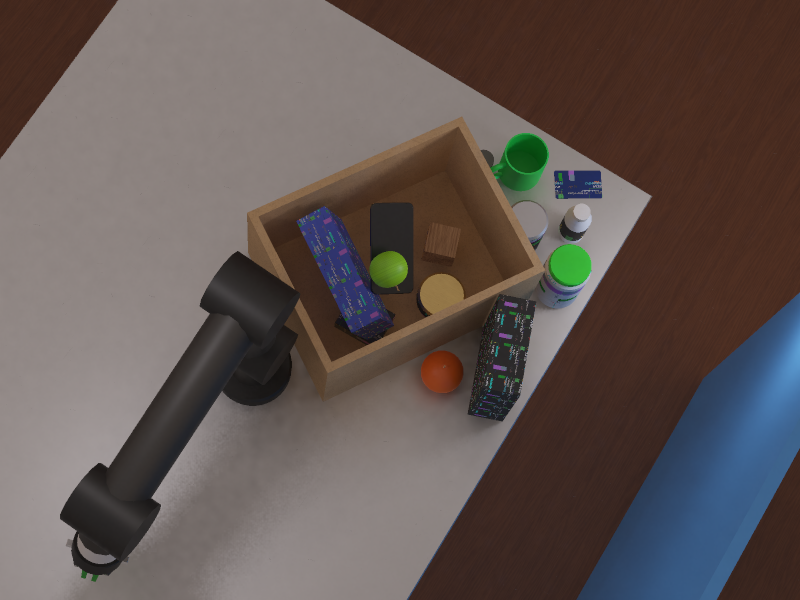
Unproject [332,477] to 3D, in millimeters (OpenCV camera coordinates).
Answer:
(-115, 303, 2881)

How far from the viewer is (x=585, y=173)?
3067mm

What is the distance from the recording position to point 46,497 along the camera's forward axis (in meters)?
2.83

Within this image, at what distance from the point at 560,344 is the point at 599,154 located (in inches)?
40.47

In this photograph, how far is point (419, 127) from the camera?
10.060 ft

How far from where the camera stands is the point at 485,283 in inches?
117.84

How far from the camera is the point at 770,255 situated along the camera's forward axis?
3.87 meters

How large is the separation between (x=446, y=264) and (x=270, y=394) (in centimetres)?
39.4

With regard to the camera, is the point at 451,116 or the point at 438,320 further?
the point at 451,116

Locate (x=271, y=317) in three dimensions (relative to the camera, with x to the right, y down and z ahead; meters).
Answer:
(-0.185, 0.025, 2.432)

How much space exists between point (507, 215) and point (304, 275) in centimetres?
39.9

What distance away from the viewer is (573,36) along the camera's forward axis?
13.044 ft

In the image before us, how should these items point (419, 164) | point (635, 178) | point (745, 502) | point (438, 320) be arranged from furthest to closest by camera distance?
point (635, 178) → point (419, 164) → point (438, 320) → point (745, 502)

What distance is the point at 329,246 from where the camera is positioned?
2.80m

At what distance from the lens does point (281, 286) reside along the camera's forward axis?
2459 millimetres

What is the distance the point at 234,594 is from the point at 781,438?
965mm

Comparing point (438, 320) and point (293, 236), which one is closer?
point (438, 320)
